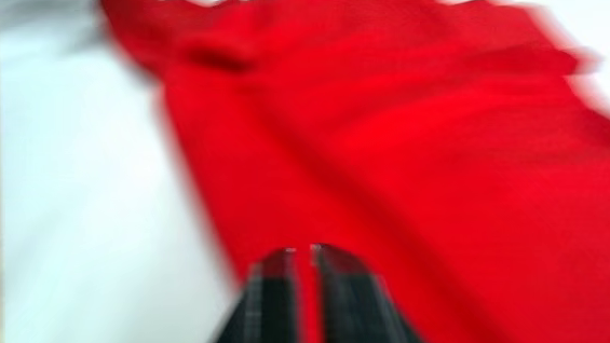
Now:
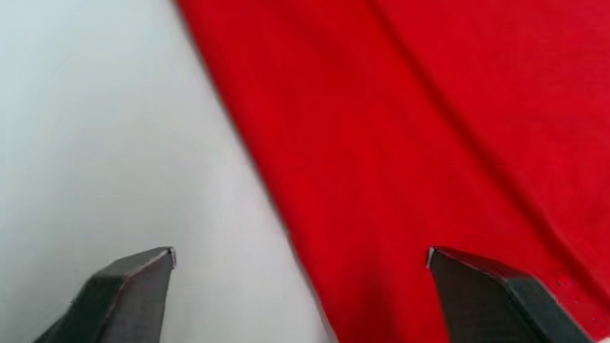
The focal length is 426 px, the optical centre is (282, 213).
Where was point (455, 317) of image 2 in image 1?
on the gripper
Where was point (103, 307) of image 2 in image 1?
on the gripper
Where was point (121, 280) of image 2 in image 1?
on the gripper
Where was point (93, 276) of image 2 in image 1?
on the gripper
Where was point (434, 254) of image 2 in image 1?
on the gripper
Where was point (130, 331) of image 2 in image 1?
on the gripper
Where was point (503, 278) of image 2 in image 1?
on the gripper
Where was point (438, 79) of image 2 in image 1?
out of view
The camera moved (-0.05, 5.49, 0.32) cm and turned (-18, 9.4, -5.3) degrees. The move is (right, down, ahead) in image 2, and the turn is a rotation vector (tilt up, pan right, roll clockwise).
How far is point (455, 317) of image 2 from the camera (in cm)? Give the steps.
Match in image 1: it moves with the camera, so can't triangulate
Estimated depth ~ 8.8 cm
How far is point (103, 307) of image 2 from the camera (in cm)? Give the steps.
Match in image 1: it moves with the camera, so can't triangulate
Estimated depth ~ 6.6 cm
